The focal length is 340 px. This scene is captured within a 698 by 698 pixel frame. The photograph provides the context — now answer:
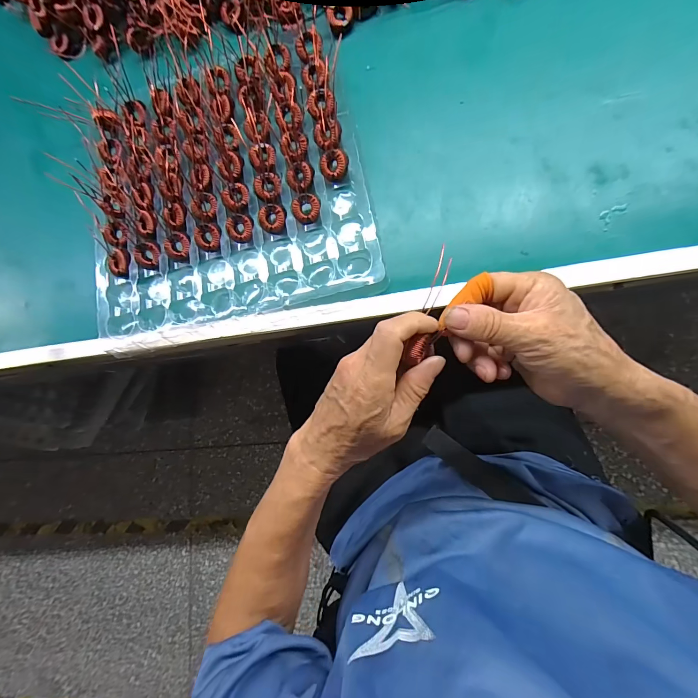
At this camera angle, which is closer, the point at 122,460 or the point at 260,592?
the point at 260,592

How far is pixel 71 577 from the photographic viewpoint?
42.42 inches

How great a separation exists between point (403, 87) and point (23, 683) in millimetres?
1815

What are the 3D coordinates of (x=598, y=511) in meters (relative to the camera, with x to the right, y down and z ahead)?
(0.235, 0.153, 0.324)

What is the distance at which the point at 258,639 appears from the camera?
26.8cm

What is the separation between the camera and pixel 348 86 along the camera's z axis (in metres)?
0.347

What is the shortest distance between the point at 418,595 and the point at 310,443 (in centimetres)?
13.6

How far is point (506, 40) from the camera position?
32.3cm

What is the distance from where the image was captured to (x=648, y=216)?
27.7 cm

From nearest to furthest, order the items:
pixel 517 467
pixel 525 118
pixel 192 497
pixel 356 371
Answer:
pixel 356 371 → pixel 525 118 → pixel 517 467 → pixel 192 497

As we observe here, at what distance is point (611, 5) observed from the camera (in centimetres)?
30.2

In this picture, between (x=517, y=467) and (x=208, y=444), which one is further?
(x=208, y=444)

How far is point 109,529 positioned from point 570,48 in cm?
148.5

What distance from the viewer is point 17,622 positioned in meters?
1.071

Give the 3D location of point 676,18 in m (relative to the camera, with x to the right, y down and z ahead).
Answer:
(0.276, -0.279, 0.290)

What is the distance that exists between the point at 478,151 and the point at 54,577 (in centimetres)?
158.8

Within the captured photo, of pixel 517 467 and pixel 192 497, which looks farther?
pixel 192 497

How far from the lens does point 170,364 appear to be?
0.986 meters

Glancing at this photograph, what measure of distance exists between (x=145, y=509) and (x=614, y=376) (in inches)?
50.52

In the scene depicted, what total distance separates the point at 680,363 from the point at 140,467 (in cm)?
156.0

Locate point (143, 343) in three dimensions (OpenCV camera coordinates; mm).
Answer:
(-199, -5, 334)

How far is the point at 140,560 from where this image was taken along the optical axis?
1.067 m

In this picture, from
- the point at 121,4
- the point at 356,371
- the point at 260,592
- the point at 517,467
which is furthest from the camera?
the point at 121,4
